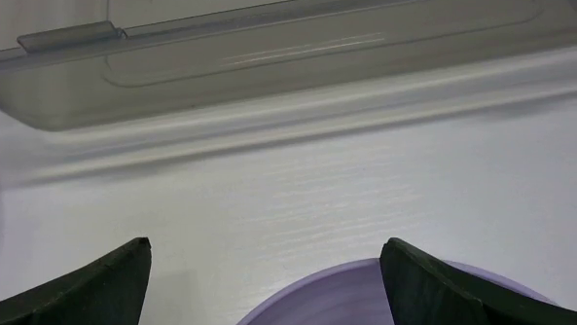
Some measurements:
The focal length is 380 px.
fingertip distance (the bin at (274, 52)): 4 in.
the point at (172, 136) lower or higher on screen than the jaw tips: Higher.
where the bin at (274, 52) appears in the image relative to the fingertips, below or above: Above.
